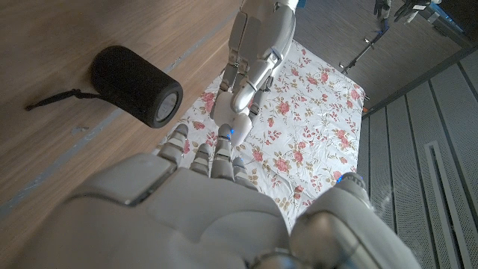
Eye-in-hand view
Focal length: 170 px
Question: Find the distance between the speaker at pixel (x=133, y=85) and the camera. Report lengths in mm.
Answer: Approximately 229 mm.

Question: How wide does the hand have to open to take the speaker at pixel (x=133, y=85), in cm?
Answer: Approximately 7.4 cm.

